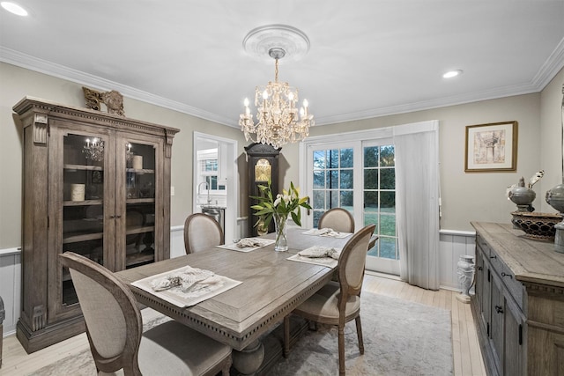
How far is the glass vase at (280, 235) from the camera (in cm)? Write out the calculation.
Endpoints: (280, 215), (281, 252)
True span ≈ 29.8 cm
Apparent span = √((281 − 280)² + (252 − 215)²) = 37 px
Focal length ≈ 260 px
Depth = focal length × true span ÷ apparent span = 260 × 29.8 ÷ 37 = 209.4 cm
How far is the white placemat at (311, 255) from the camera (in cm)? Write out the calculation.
Endpoints: (288, 257), (336, 266)
True span ≈ 34.5 cm
Apparent span = √((336 − 288)² + (266 − 257)²) = 49 px
Depth = focal length × true span ÷ apparent span = 260 × 34.5 ÷ 49 = 183.1 cm
